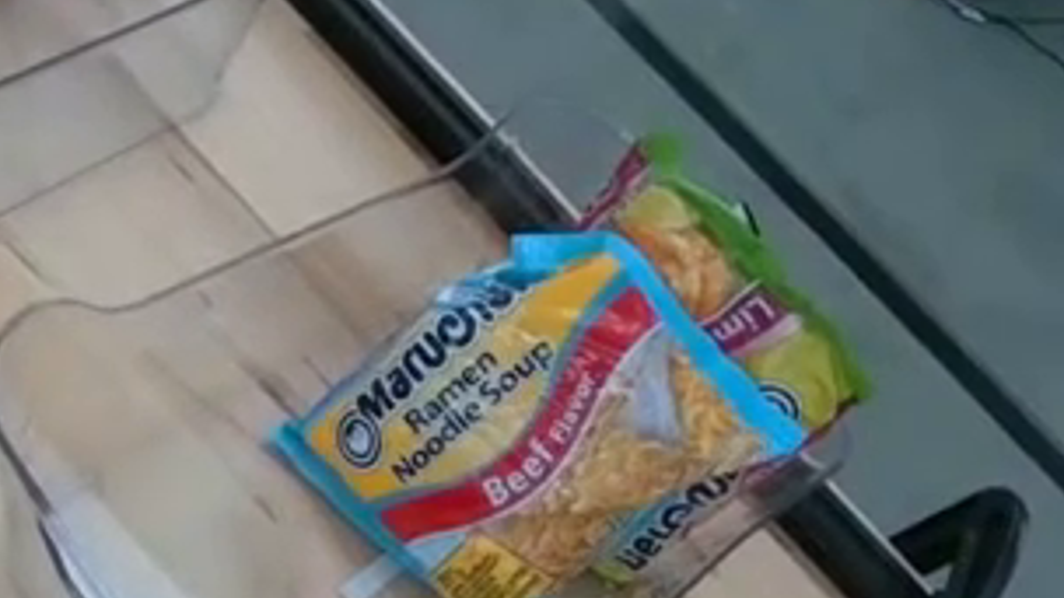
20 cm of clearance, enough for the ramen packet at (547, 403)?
Yes.
